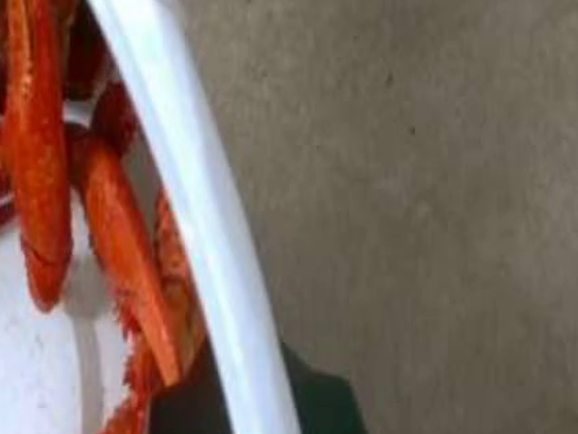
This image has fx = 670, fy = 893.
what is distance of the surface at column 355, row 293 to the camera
28.3 inches.
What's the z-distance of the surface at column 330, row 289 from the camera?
The surface at column 330, row 289 sits about 28.6 inches away.
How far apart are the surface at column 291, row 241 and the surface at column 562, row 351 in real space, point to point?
The distance is about 10.7 inches.
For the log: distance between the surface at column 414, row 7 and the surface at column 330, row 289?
8.8 inches
